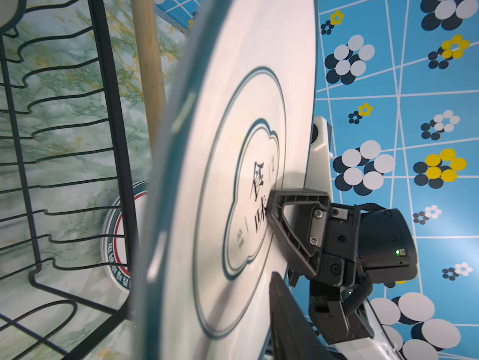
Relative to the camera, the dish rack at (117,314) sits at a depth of 0.085m.
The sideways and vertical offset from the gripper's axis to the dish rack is 0.050m left and 0.002m down.
